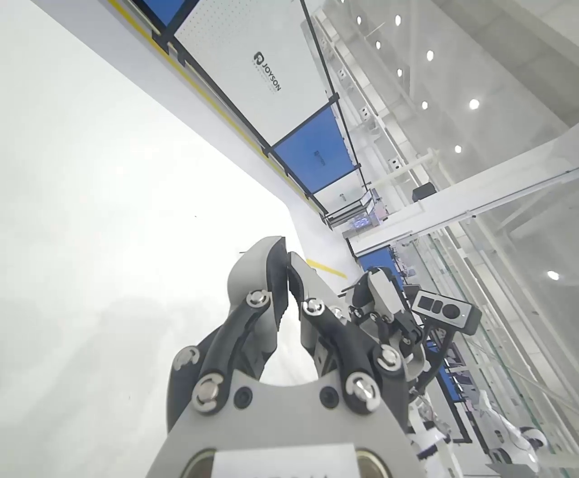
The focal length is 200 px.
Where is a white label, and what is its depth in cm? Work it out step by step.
Location: (322, 460)
Opposite edges: (214, 460), (356, 460)
Span in the image = 356 - 214 = 142 px
Actual span: about 3.2 cm
Depth = focal length * actual span / span in the image = 200 * 3.2 / 142 = 4.5 cm
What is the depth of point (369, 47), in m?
4.004
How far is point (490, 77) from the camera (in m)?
2.450
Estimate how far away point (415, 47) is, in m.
3.275
